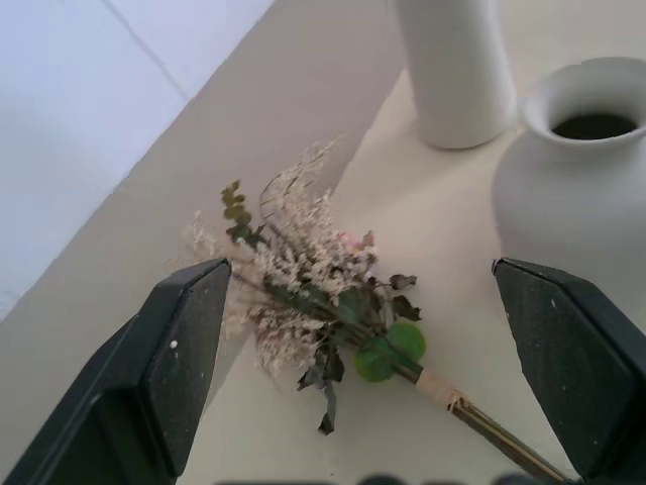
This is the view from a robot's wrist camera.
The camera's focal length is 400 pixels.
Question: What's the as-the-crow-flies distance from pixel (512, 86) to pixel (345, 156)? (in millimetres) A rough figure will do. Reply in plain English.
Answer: My estimate is 162 millimetres.

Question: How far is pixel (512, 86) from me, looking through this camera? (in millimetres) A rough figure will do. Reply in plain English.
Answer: Approximately 322 millimetres.

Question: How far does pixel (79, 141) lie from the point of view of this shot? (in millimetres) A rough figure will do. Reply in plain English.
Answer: The depth is 548 millimetres.

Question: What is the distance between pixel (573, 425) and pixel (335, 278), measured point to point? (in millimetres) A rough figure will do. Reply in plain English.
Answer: About 181 millimetres apart.

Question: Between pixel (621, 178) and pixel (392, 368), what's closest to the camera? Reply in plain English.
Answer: Pixel (621, 178) is closer.

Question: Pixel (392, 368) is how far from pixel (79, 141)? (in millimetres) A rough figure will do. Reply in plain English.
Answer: It's about 542 millimetres.

